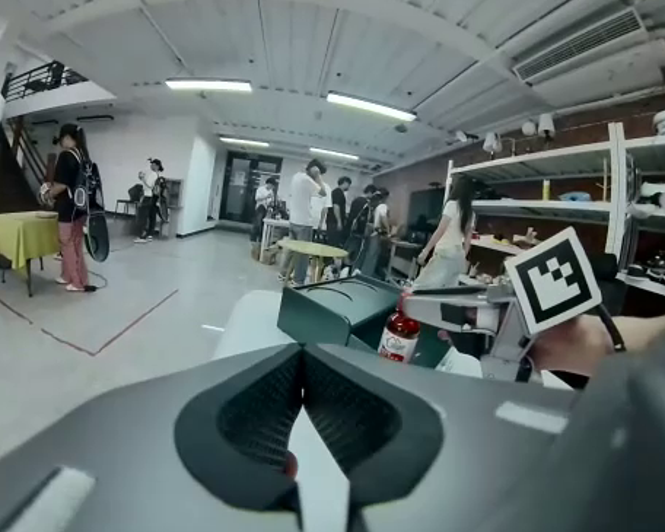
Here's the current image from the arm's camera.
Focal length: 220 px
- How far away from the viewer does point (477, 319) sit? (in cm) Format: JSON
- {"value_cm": 21}
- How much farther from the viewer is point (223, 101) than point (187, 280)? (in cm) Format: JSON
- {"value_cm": 79}
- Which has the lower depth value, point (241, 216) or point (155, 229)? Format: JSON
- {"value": "point (155, 229)"}
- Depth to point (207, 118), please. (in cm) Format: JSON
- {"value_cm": 398}
